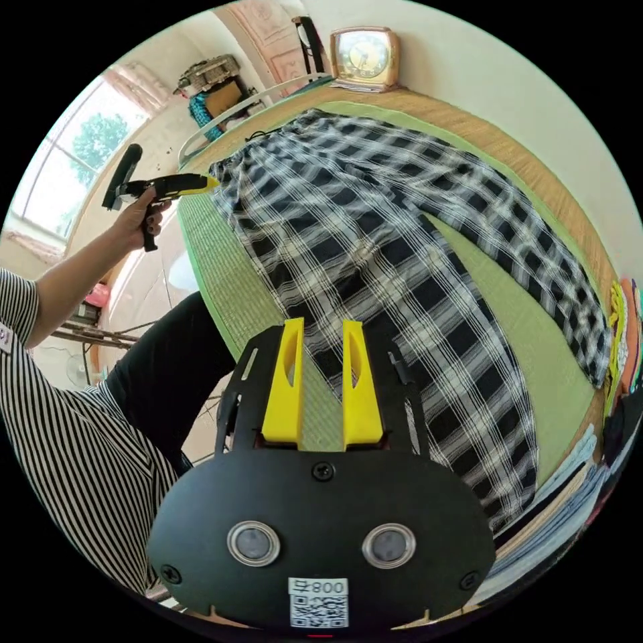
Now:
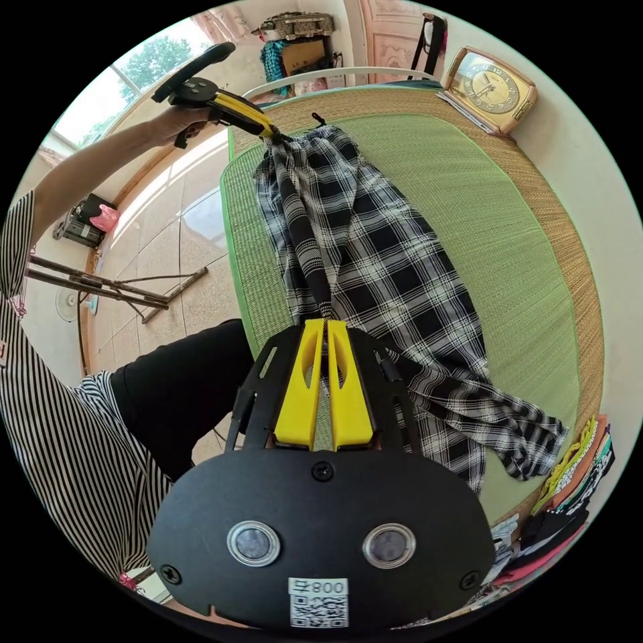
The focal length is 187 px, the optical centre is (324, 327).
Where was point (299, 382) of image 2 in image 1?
moved
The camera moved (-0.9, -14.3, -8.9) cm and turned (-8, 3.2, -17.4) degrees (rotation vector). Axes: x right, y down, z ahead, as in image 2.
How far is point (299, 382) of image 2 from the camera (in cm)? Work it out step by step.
Same point in image 1: it moved, so can't triangulate
Depth ≈ 7.7 cm
